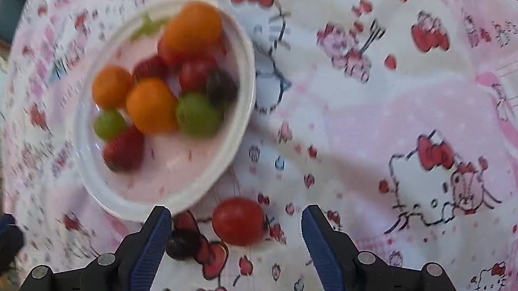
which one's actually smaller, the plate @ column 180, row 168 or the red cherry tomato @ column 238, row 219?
The red cherry tomato.
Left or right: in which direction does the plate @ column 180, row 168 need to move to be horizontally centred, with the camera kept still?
Right.
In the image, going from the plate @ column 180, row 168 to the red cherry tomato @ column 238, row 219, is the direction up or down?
Down.
